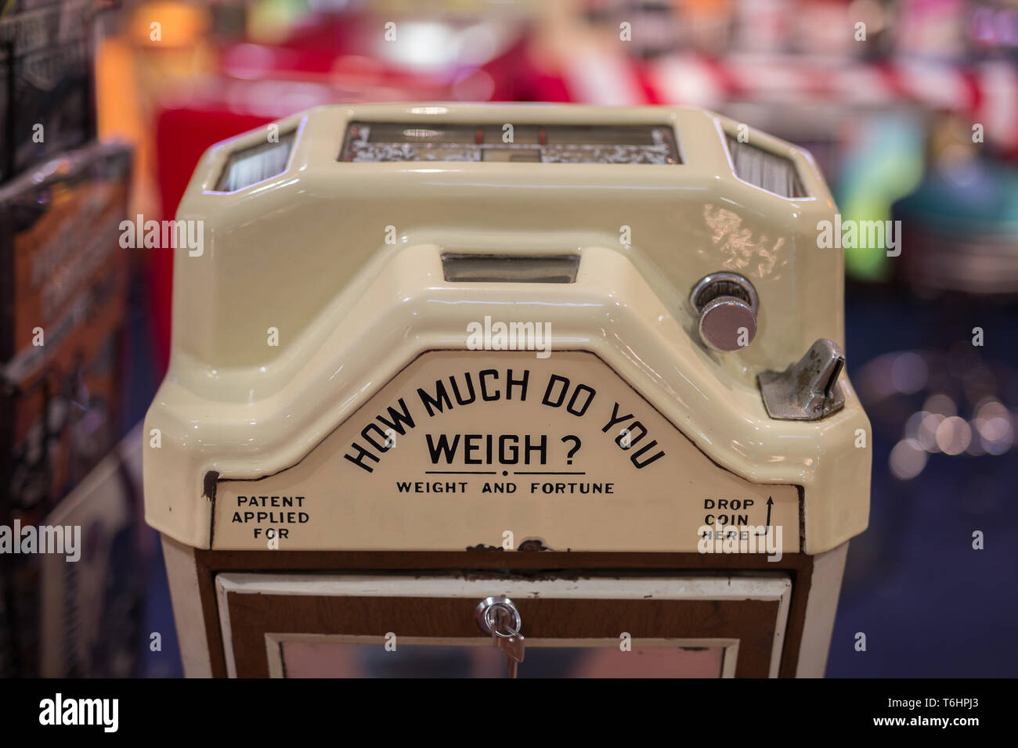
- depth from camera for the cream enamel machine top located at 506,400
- It's 73.6 centimetres away.
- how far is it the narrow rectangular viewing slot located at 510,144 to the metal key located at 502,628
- I get 26.2 centimetres.
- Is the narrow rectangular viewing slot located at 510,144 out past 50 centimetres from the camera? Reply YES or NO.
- YES.
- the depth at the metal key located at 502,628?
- It's roughly 77.2 centimetres from the lens.
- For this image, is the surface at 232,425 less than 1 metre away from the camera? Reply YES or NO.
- YES.
